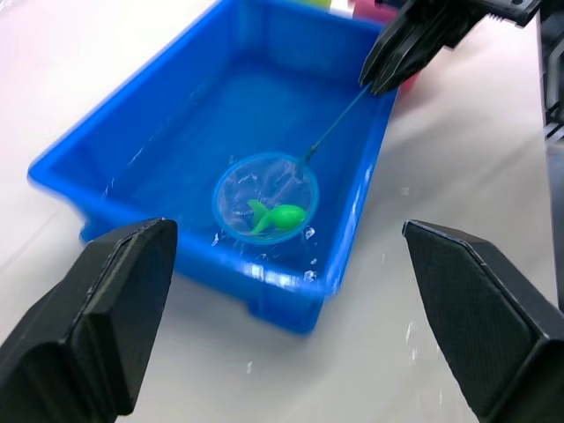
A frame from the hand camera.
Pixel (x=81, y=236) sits 25.7 cm from the camera.
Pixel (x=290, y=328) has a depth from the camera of 23.7 cm.
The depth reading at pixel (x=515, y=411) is 6.1 cm.
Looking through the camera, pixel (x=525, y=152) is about 37.7 cm away.
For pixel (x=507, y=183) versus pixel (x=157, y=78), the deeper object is pixel (x=507, y=183).
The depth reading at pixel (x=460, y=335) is 7.3 cm.
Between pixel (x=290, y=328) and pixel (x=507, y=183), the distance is 27.4 cm.
